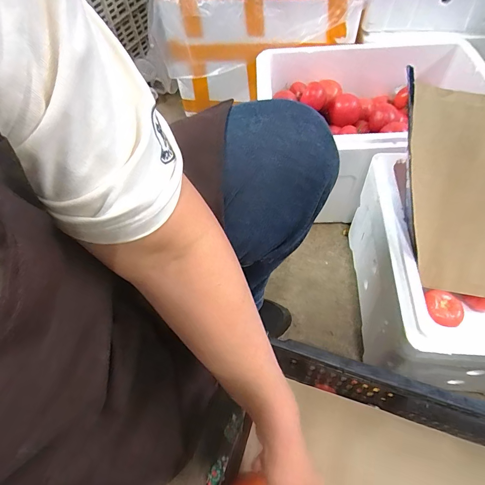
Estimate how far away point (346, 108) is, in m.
0.799
